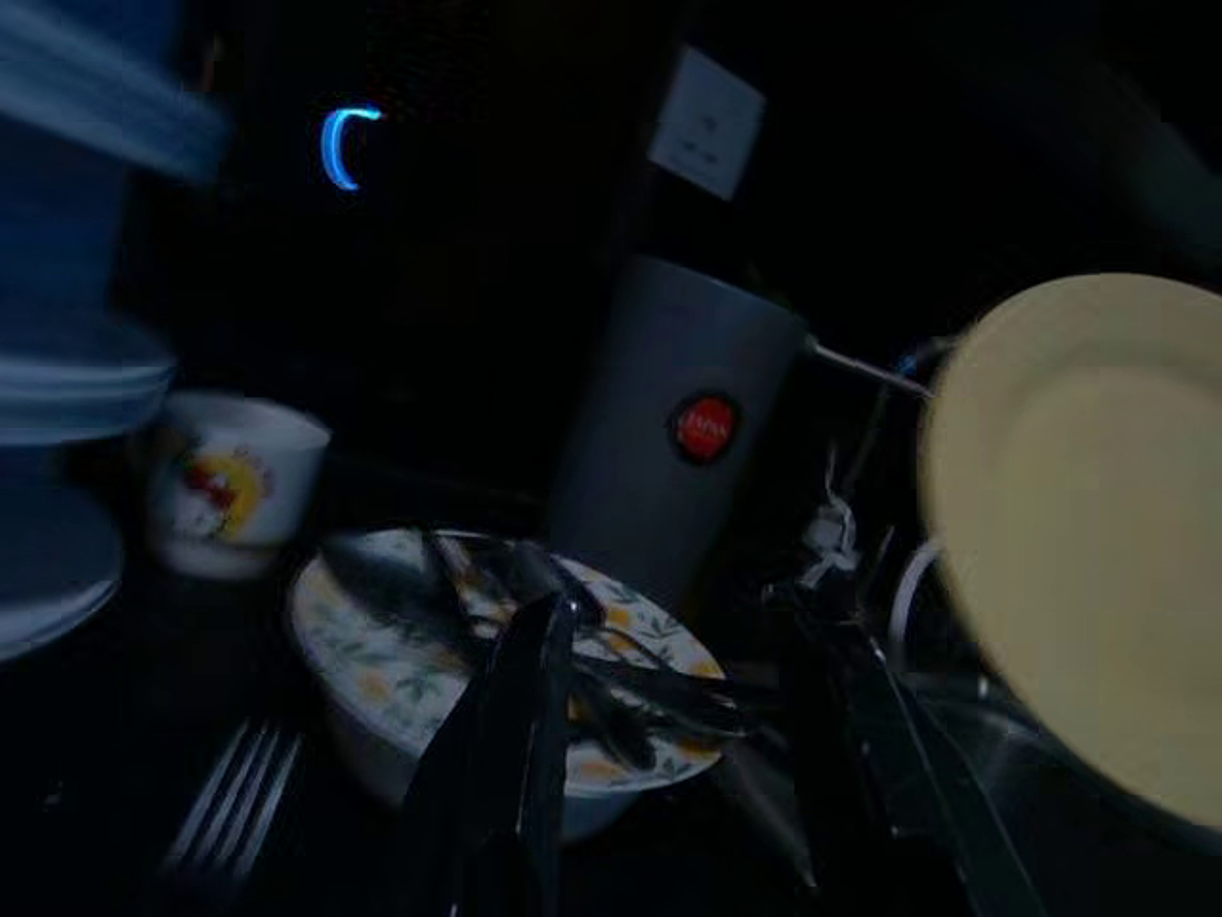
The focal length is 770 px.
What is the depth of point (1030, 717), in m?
0.208
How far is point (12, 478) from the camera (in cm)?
33.9
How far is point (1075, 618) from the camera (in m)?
0.224
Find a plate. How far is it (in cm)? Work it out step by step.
Position in the image: (1072, 449)
Edges: (1072, 277), (1072, 749)
Span in pixels = 749 − 277 = 472 px
Actual span ≈ 14.3 cm
Depth = focal length × actual span / span in pixels = 770 × 14.3 / 472 = 23.3 cm
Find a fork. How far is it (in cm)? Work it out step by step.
Position in the image: (214, 851)
Edges: (195, 800), (267, 836)
Span in pixels = √((267 − 195)² + (836 − 800)²) = 80 px
Actual span ≈ 2.7 cm
Depth = focal length × actual span / span in pixels = 770 × 2.7 / 80 = 26.0 cm
